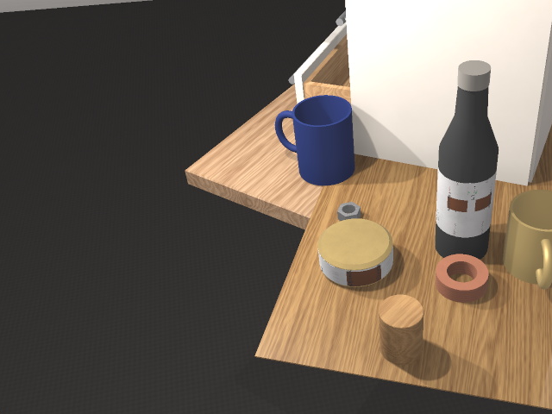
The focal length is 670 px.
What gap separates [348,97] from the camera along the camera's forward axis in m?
0.924

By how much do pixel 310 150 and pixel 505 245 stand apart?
0.273m

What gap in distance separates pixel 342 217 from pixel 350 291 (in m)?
0.118

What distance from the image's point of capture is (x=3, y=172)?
104.60 inches

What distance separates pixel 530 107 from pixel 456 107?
170mm

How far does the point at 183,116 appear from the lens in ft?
9.288

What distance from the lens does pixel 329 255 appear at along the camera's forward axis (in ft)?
2.430

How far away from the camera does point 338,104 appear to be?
893 mm

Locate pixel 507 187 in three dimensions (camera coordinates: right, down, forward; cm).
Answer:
(29.5, -2.5, 84.8)

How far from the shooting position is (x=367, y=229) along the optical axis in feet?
2.513

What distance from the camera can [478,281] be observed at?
70.6 centimetres

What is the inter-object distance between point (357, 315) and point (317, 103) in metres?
0.318

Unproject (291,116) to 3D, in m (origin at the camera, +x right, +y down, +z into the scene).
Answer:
(0.020, -0.122, 0.893)

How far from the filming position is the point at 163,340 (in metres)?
1.884

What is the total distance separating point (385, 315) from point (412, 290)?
107 mm

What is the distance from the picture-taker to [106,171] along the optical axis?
8.457 ft

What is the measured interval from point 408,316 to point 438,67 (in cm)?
32.8

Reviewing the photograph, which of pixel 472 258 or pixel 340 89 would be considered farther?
pixel 340 89

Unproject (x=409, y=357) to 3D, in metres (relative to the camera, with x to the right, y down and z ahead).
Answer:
(0.131, 0.147, 0.652)
